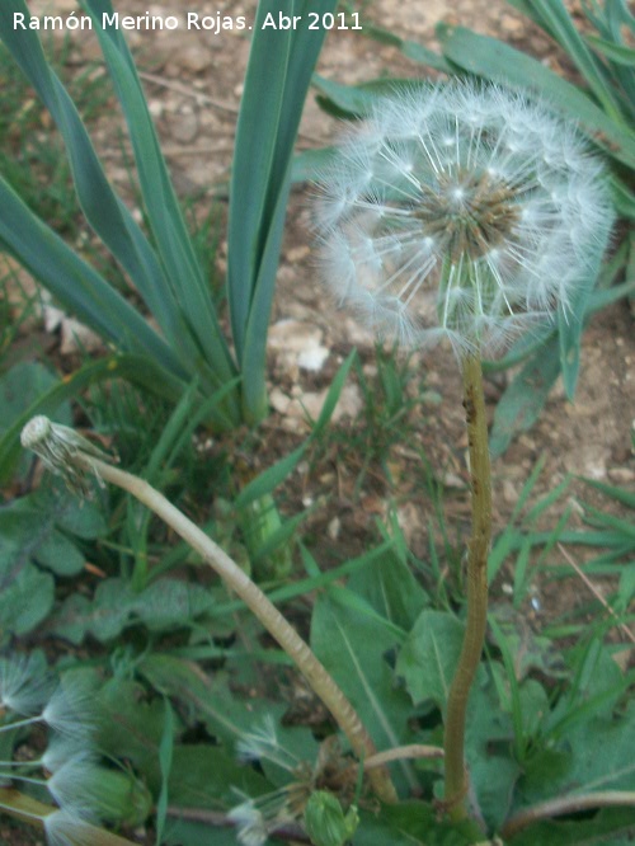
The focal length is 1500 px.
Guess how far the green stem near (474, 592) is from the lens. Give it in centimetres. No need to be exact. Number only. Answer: 23
